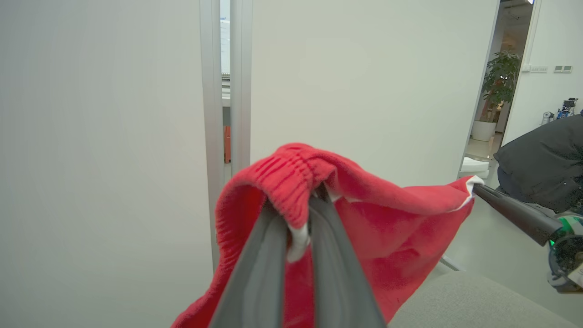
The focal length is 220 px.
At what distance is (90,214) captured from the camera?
0.346m

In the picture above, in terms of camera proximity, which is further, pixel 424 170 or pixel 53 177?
pixel 424 170

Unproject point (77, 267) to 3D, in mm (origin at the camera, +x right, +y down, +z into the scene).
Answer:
(-360, 185, 353)

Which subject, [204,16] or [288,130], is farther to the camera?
[288,130]

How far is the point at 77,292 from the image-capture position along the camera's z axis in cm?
36.0

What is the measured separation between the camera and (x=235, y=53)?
407 mm

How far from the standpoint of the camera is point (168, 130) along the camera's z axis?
14.61 inches

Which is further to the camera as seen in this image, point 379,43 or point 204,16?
point 379,43

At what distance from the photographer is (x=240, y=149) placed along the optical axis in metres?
0.443

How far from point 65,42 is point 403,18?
0.685 metres

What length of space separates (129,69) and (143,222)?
25.7 centimetres

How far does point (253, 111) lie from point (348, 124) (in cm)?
24.5

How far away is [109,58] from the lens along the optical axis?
313mm

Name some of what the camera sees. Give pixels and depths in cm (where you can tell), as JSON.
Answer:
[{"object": "garment", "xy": [401, 218]}, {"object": "grey upholstered seat", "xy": [459, 300]}, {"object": "pale wall", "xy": [99, 136], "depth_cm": 32.9}, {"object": "potted plant", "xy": [499, 86]}, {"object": "grey metal frame strip", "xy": [212, 105], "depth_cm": 39.7}]

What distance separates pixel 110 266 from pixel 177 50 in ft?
1.277

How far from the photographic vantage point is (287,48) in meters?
0.437

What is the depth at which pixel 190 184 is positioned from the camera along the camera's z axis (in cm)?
41.0

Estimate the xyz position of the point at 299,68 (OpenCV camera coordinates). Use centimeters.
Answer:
(1.6, -18.5, 46.0)
